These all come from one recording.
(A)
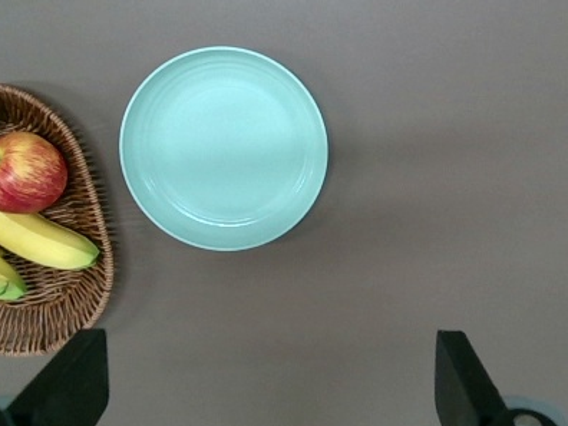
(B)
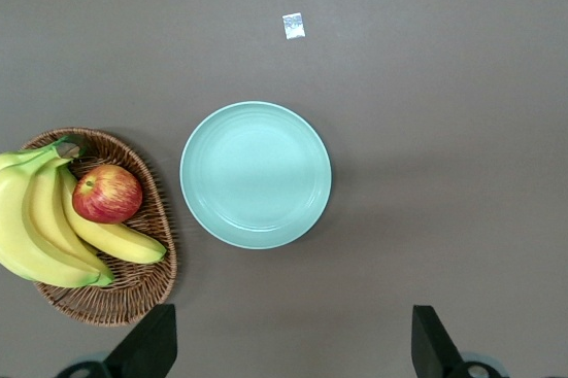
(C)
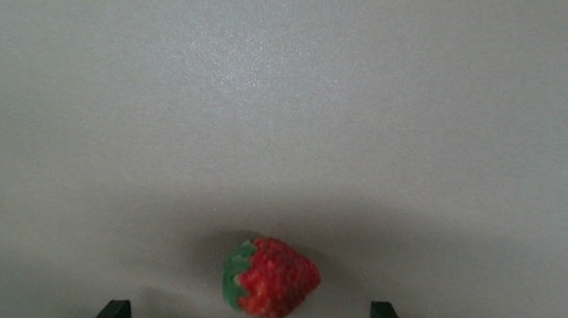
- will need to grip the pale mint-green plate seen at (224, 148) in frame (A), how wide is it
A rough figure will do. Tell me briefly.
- The pale mint-green plate seen at (224, 148) in frame (A): about 20cm.
